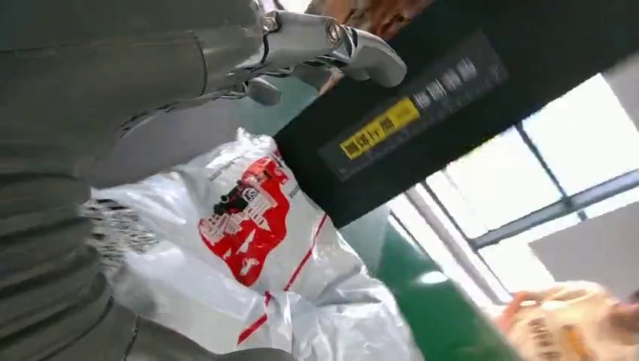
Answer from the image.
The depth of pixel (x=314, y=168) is 0.444 m.
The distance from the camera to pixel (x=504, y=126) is 0.344 m.
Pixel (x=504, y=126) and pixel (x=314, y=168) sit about 0.233 m from each other.
